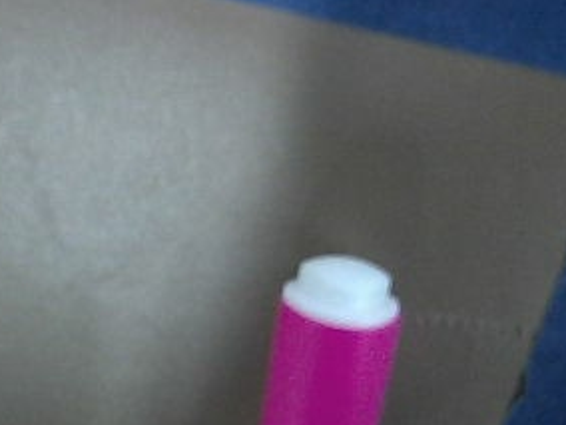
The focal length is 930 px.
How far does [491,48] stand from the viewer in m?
0.12

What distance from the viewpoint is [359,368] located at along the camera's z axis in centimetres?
12.2

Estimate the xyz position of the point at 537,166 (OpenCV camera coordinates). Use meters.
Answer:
(0.033, -0.006, 0.126)

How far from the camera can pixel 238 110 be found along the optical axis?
0.12m

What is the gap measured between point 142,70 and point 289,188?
0.081 ft

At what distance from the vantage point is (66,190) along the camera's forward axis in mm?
124

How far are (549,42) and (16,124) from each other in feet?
0.22

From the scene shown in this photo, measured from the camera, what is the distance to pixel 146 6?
11.8cm

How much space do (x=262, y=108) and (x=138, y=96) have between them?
1.6 cm

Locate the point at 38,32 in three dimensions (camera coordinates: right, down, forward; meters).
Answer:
(-0.031, -0.023, 0.119)

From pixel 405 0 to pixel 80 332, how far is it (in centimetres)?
6.1

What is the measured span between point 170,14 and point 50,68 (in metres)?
0.02

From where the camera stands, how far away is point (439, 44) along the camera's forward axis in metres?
0.12

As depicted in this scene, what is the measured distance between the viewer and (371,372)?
12.3cm

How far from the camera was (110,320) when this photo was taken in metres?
0.13

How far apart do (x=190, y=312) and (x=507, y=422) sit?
48 millimetres

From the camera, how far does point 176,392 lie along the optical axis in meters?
0.13

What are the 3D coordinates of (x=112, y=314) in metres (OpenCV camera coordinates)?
(-0.024, 0.014, 0.128)
